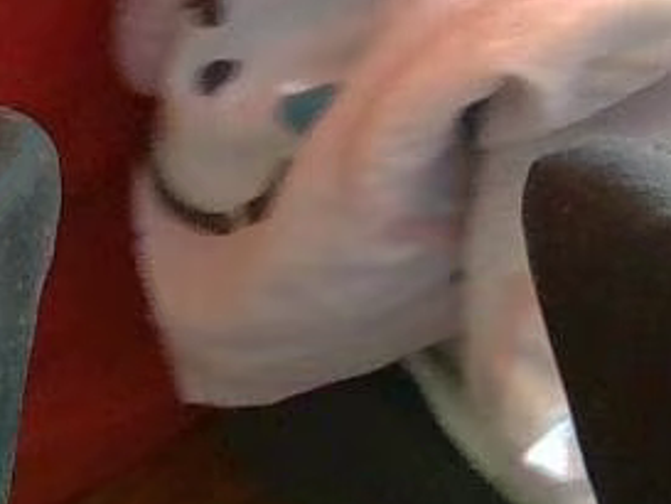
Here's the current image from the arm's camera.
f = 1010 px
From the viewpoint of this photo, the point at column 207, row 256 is 0.398 m away.
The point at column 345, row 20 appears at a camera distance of 0.363 m.
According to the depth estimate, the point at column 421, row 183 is 0.281 m from the camera.
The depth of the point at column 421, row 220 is 0.295 m.
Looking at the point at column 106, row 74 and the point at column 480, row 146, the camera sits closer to the point at column 480, row 146.
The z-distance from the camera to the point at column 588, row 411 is 0.096 m.
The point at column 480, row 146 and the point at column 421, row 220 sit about 0.033 m from each other.
